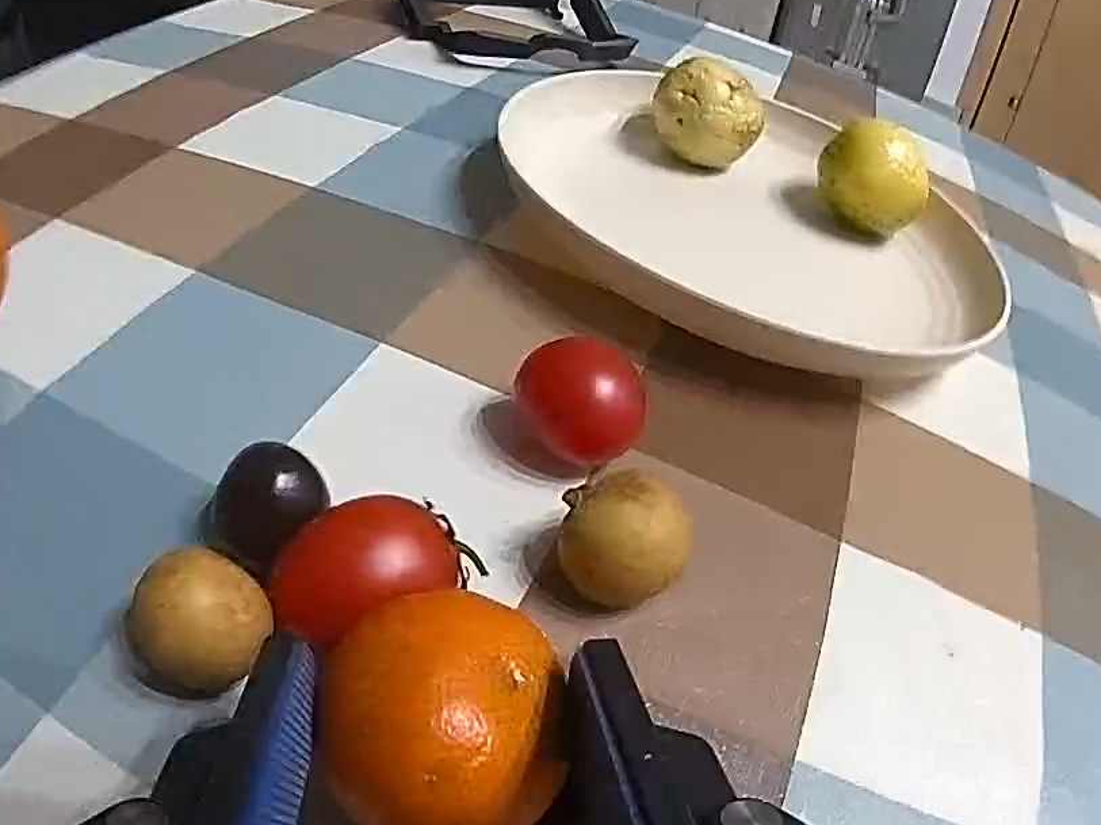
1. Measuring each object's horizontal distance from the right edge of the image, which is closer, the green-yellow fruit at (871, 176) or the red tomato at (577, 390)?
The green-yellow fruit
2. To slide the red tomato at (577, 390) toward the green-yellow fruit at (871, 176), which way do I push it, left or right, from the camera's view?
Right
3. If each object's y is its pixel distance from the top edge of the image, which is farther from zero, the green-yellow fruit at (871, 176) or the red tomato at (577, 390)?
The red tomato
